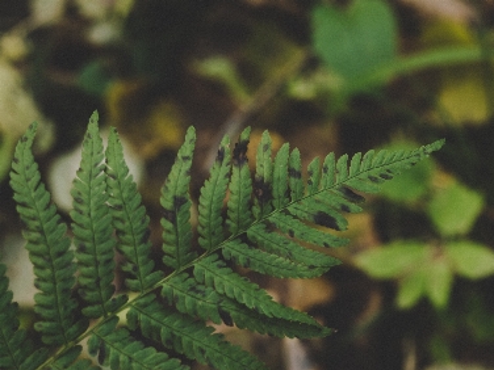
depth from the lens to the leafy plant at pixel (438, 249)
About 44.0cm.

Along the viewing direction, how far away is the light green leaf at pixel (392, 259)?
42.9cm or so.

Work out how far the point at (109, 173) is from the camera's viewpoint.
I'd estimate 27.8cm.

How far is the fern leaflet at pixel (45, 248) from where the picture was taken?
About 27.7cm from the camera.

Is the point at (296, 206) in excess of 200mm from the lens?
yep

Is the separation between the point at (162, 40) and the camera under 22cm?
nope

